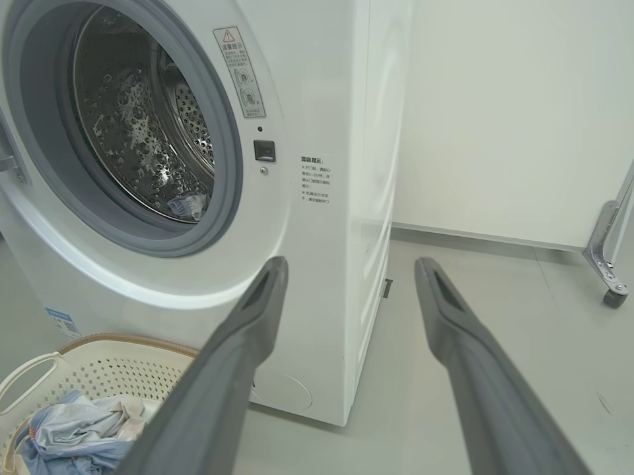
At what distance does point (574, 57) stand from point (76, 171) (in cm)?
107.2

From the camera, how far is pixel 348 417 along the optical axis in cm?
56.7

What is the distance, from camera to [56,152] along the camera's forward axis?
1.601ft

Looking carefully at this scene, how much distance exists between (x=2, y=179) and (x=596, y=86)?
4.026 feet

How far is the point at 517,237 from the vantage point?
0.993 meters

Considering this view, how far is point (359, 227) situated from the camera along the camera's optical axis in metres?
0.391

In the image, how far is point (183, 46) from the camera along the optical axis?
325 mm

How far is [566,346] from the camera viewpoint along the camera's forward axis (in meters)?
0.693

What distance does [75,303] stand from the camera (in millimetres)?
585

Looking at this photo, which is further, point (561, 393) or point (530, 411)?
point (561, 393)

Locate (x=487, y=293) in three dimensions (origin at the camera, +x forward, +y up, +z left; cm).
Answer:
(89.1, -16.2, -49.1)

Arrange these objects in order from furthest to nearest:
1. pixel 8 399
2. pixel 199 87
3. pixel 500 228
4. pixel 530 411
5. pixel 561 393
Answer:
1. pixel 500 228
2. pixel 561 393
3. pixel 8 399
4. pixel 199 87
5. pixel 530 411

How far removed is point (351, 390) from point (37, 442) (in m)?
0.461

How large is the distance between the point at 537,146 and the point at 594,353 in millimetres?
557

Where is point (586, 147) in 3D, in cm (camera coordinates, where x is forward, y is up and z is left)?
(83.0, 24.7, -72.7)

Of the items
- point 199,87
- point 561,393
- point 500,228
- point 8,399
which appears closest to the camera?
point 199,87

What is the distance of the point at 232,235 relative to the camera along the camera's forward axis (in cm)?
42.1

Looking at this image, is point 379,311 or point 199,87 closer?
point 199,87

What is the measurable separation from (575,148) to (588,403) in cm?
65.8

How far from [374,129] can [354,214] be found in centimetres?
11.7

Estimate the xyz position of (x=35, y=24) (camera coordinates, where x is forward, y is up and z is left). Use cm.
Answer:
(37.9, 24.0, 31.6)

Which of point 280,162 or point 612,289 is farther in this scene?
point 612,289

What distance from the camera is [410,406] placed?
583 millimetres
